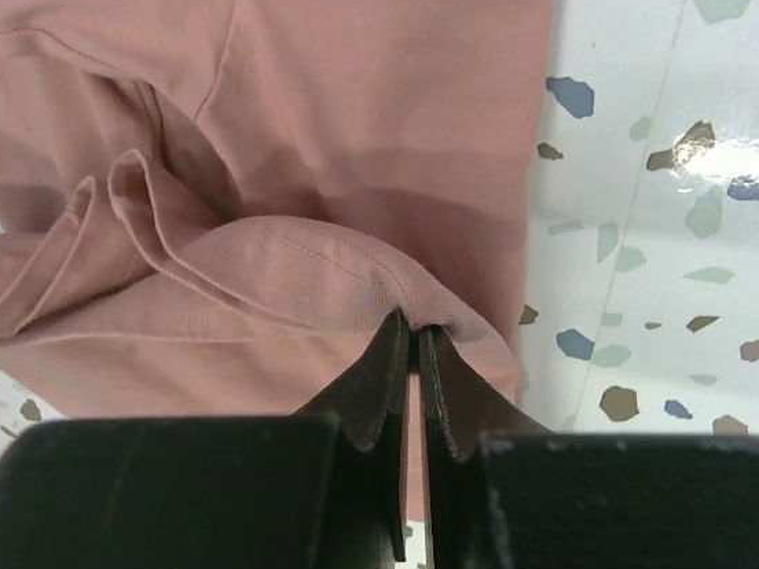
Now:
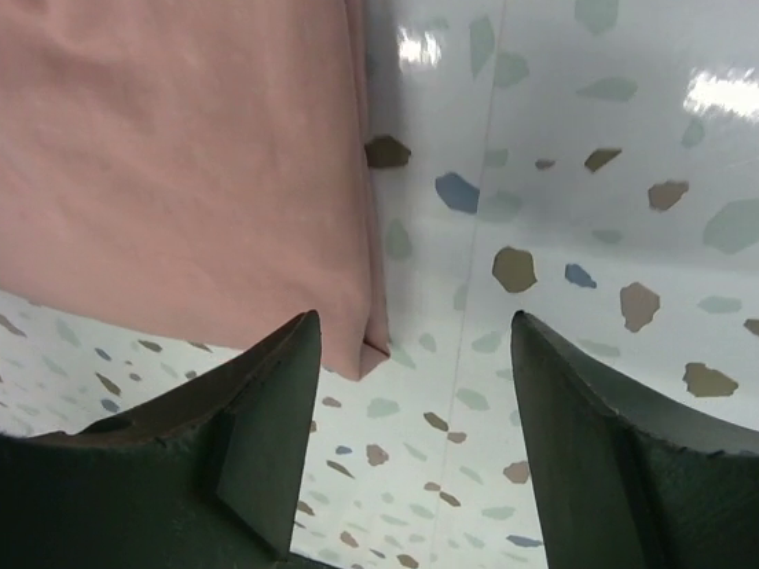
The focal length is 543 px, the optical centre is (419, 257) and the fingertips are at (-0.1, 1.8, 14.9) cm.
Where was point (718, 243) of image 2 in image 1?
out of view
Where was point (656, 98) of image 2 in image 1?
[749, 282]
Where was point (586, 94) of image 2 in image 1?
[691, 277]
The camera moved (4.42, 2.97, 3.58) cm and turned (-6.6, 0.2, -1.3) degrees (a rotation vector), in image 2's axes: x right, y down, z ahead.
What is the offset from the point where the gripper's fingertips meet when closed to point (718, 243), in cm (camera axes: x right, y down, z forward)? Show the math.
Match in image 1: out of view, so can't triangulate
Depth ≈ 15.1 cm
Right of the camera = (x - centre x) × depth / focal length = (718 - 419) × 15.1 / 543 = 8.3 cm
Down from the camera = (y - centre y) × depth / focal length = (243 - 257) × 15.1 / 543 = -0.4 cm
Offset = (right, down, depth) - fingertips = (8.3, -0.4, 15.1) - (-0.1, 1.8, 14.9) = (8.4, -2.2, 0.2) cm
Between the fingers? no
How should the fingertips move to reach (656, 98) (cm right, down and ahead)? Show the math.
Match in image 1: (749, 282)
Lens distortion: small
Corrected for the turn = (749, 282) rotated by (6.6, -0.2, 1.3) degrees = (747, 227)
Parallax in y = 227 - 98 = 129 px
Pixels from centre = 227 - 257 = -30 px
Depth = (focal length × move down - pixels from centre × move ahead) / parallax = (543 × 2.97 - (-30) × 3.58) / 129 = (1612.71 - (-107.4)) / 129 = 1720.11 / 129 = 13.3 cm
Right of the camera = (x - centre x) × depth / focal length = (656 - 419) × 13.3 / 543 = 5.8 cm
Down from the camera = (y - centre y) × depth / focal length = (98 - 257) × 13.3 / 543 = -3.9 cm
Offset = (right, down, depth) - fingertips = (5.8, -3.9, 13.3) - (-0.1, 1.8, 14.9) = (5.9, -5.7, -1.6) cm
Between the fingers? no
